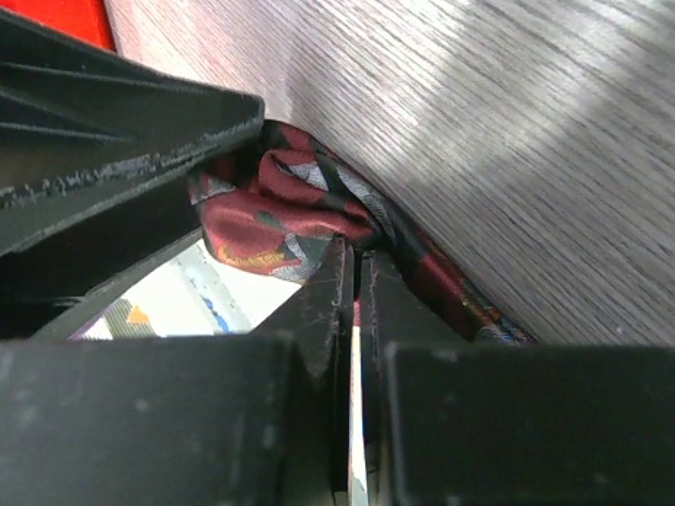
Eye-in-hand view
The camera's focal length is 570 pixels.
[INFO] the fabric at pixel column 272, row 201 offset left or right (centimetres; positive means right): -2.4
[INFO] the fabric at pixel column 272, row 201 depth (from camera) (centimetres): 14.9
